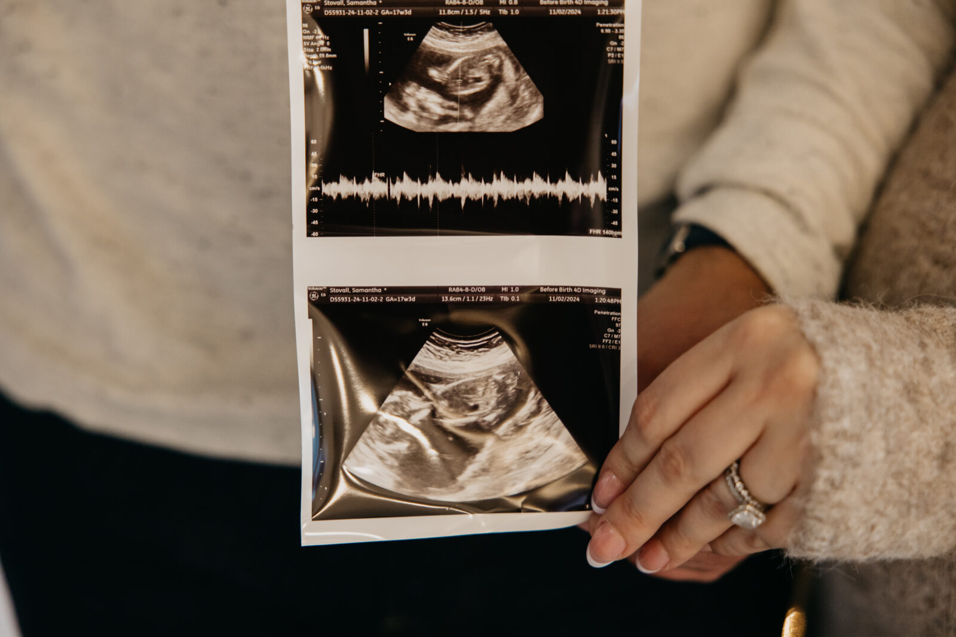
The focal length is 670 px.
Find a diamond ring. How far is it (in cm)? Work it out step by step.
Position in the image: (745, 501)
Edge pixels: (731, 464), (754, 528)
Apparent span = sqrt((754 - 731)**2 + (528 - 464)**2) = 68 px
True span ~ 2.1 cm
Depth = focal length * true span / apparent span = 670 * 2.1 / 68 = 20.7 cm
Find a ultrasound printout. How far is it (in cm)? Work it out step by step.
Position in the image: (461, 397)
Edge pixels: (318, 415), (616, 380)
Apparent span = sqrt((616 - 318)**2 + (415 - 380)**2) = 300 px
True span ~ 9.9 cm
Depth = focal length * true span / apparent span = 670 * 9.9 / 300 = 22.1 cm
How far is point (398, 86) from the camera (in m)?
0.21
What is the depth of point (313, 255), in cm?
21.6
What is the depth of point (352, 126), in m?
0.21
